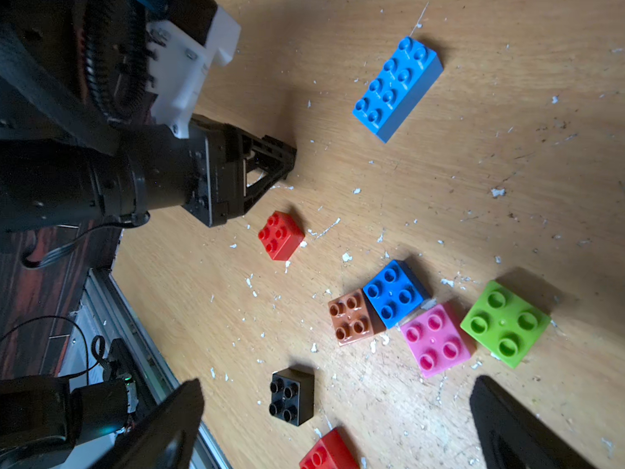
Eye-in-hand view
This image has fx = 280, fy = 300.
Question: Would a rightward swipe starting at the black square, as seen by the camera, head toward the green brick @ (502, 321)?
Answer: Yes.

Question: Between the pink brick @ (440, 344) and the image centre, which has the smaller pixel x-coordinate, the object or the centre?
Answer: The centre.

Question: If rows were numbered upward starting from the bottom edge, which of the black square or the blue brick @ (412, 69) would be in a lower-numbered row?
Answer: The black square.

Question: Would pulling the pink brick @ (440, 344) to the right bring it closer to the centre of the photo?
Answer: No.

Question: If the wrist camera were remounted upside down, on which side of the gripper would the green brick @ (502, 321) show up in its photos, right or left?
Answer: Left.

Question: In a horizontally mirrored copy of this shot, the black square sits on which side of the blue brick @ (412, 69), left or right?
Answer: Right.

